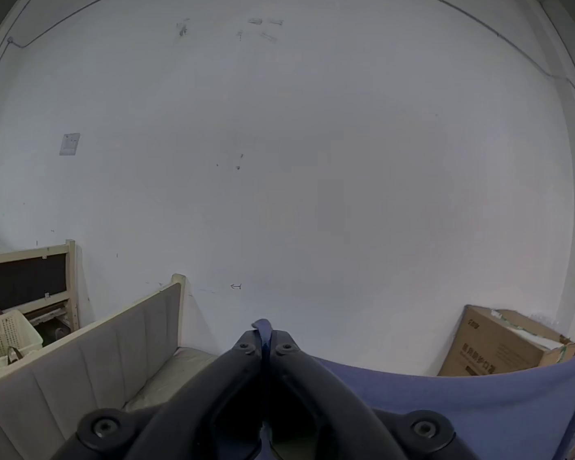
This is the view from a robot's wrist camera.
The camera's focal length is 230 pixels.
The spot at (451, 260) is how far from the camera? [millimetres] Reply in plain English.
Measured from the camera, the spot at (451, 260) is 983 millimeters away.
Not the pixel distance, the real one: how far is the spot at (321, 190) from the spot at (298, 206)? [millimetres] Reply in plain English.
In the real scene, the spot at (321, 190) and the spot at (298, 206) are separated by 126 millimeters, point to point.
What is the distance between the camera and the spot at (266, 141)? [millimetres] Reply in plain English.
The z-distance from the camera to the spot at (266, 141) is 996 millimeters.
Find the depth of the spot at (298, 206). [millimetres] Reply in plain English.
The z-distance from the camera to the spot at (298, 206) is 1004 millimeters.
Length of the straight line joining the spot at (451, 260) and the spot at (187, 197)? [millimetres] Reply in plain English.
A string stretched from the spot at (451, 260) to the spot at (187, 197) would measure 1338 millimeters.
